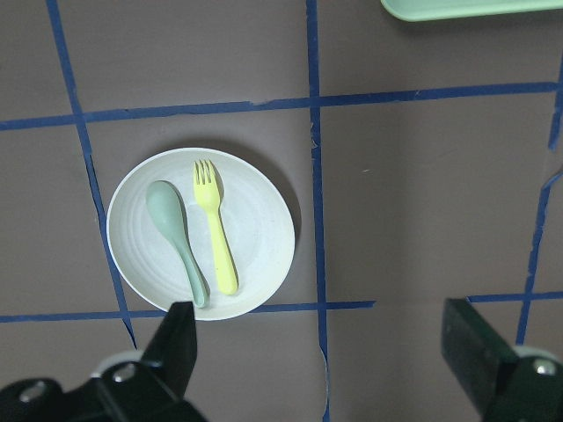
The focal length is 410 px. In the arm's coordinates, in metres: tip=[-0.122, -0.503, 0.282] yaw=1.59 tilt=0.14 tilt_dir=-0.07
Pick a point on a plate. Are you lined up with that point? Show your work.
Plate: pixel (255, 213)
Spot straight below the gripper: (308, 154)
Offset right in the image ≈ -0.058 m
Offset up in the image ≈ -0.063 m
Image right, in the arm's axes = (cos(yaw), sin(yaw)) = (cos(1.59), sin(1.59)) = (-0.019, 1.000)
Image up, in the arm's axes = (-sin(yaw), cos(yaw)) = (-1.000, -0.019)
Move = offset right × image right + offset up × image up = -0.058 × (-0.019, 1.000) + (-0.063) × (-1.000, -0.019) = (0.064, -0.057) m
New position = tip + move = (-0.122, -0.503) + (0.064, -0.057) = (-0.058, -0.560) m
Length of the move = √(0.064² + (-0.057)²) = 0.086 m
Lined up (within 0.02 m)? 0.086 ≥ 0.02, so no
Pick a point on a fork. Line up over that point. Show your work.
Fork: pixel (206, 189)
Spot straight below the gripper: (308, 154)
Offset right in the image ≈ -0.106 m
Offset up in the image ≈ -0.031 m
Image right, in the arm's axes = (cos(yaw), sin(yaw)) = (cos(1.59), sin(1.59)) = (-0.019, 1.000)
Image up, in the arm's axes = (-sin(yaw), cos(yaw)) = (-1.000, -0.019)
Move = offset right × image right + offset up × image up = -0.106 × (-0.019, 1.000) + (-0.031) × (-1.000, -0.019) = (0.033, -0.105) m
New position = tip + move = (-0.122, -0.503) + (0.033, -0.105) = (-0.089, -0.608) m
Length of the move = √(0.033² + (-0.105)²) = 0.110 m
Lined up to begin with (within 0.02 m)? 0.110 ≥ 0.02, so no
